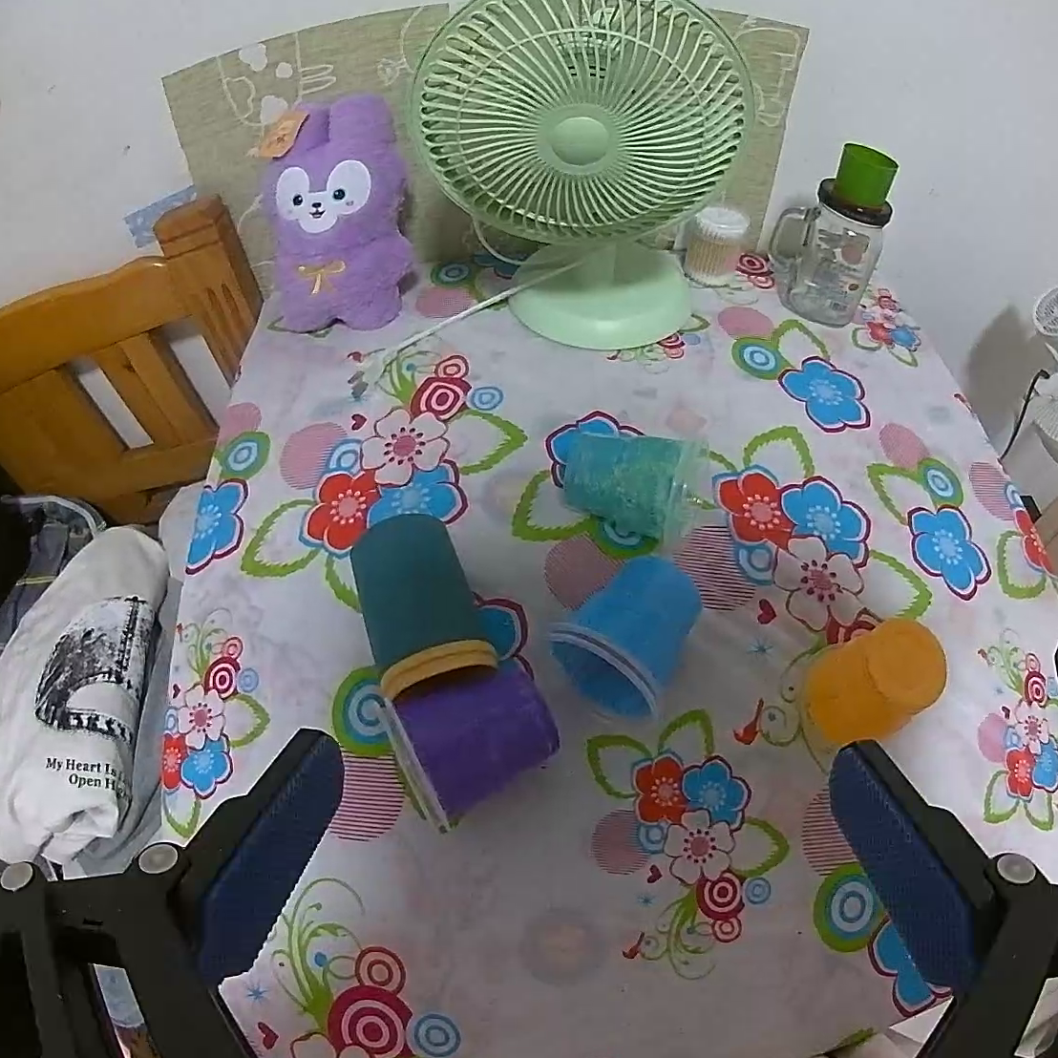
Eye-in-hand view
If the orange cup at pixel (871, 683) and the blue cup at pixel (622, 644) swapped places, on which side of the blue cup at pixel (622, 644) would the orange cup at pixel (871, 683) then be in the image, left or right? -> Left.
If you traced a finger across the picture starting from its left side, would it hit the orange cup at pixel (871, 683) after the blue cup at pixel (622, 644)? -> Yes.
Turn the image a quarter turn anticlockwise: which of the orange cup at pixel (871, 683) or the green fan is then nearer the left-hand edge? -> The green fan.
